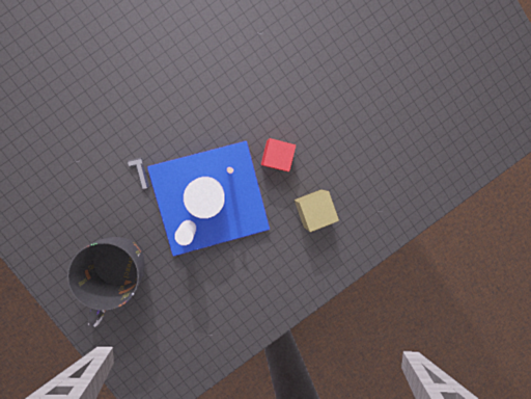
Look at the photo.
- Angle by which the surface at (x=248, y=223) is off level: 0 deg
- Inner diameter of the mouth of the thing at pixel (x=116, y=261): 2.8 inches
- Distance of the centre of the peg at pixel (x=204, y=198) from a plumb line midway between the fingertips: 1.6 inches
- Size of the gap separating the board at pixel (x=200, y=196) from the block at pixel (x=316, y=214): 1.6 inches
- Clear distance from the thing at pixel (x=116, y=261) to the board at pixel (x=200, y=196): 1.3 inches
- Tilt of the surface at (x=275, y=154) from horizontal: 0 deg
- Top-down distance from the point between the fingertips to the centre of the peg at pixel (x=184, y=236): 2.1 inches
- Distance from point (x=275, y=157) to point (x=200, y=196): 4.0 inches
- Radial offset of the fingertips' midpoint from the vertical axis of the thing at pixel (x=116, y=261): 5.8 inches
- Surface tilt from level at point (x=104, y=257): 0 deg
